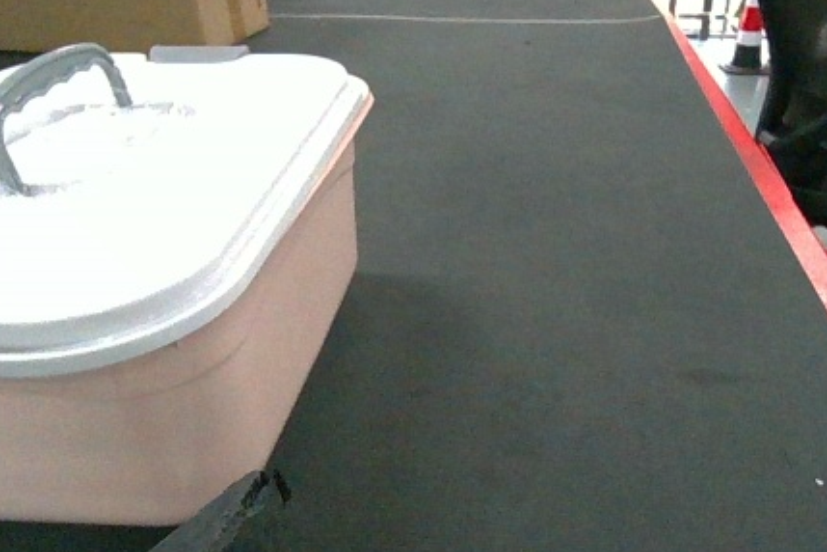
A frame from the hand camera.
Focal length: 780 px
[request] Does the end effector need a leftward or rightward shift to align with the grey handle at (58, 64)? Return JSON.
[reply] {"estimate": "left"}
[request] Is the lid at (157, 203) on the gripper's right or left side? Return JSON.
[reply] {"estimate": "left"}
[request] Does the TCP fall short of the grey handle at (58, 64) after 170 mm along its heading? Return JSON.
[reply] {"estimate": true}
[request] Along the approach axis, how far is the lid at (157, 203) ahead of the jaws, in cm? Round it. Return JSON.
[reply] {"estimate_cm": 23}
